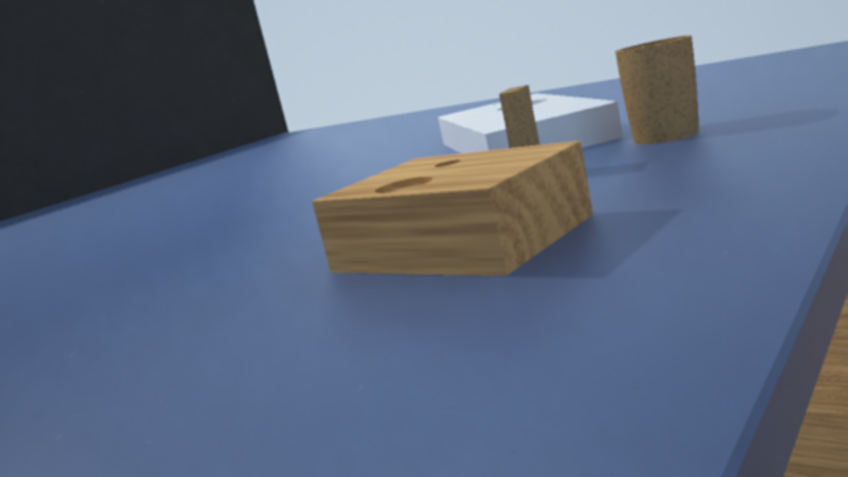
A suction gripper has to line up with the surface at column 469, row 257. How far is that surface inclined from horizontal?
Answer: 90°
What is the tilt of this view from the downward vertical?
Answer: 76°
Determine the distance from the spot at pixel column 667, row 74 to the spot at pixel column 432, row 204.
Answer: 10 inches
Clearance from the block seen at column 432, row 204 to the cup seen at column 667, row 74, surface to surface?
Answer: 7 inches
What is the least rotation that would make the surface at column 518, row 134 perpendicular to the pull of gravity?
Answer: 90°
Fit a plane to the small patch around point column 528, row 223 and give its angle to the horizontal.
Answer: 90°
